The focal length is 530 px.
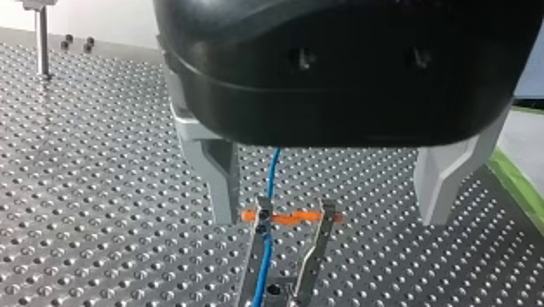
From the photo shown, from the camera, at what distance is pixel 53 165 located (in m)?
0.49

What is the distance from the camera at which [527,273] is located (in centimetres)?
47.4

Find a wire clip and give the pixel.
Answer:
[265, 224]

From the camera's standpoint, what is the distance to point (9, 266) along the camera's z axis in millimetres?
370

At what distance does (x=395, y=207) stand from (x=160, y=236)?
0.24 metres

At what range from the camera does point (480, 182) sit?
616 millimetres

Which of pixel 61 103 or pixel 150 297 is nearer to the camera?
pixel 150 297

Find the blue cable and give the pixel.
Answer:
(263, 267)

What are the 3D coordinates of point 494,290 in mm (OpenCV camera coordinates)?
(191, 118, 442)

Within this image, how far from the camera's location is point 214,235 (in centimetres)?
44.0

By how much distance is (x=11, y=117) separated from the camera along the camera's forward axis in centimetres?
55.3

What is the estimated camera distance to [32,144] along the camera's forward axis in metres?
0.51

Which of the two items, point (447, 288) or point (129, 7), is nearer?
point (447, 288)

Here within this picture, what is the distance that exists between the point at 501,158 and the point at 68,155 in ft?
1.73

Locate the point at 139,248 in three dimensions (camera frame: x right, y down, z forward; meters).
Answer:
(-0.102, 0.074, 0.409)

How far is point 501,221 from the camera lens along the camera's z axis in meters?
0.55

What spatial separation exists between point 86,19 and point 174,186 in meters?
0.72

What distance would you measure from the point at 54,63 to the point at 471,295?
56.4 centimetres

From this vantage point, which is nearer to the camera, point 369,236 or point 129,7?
point 369,236
